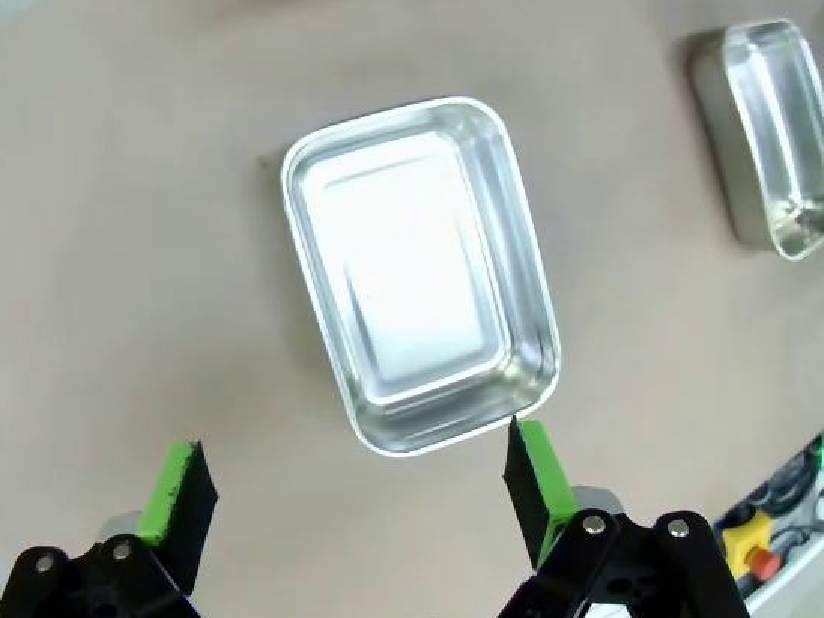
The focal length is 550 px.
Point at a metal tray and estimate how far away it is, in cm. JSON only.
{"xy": [405, 199], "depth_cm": 33.5}
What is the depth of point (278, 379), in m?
0.339
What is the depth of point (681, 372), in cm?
37.7
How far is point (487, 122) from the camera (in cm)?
29.0
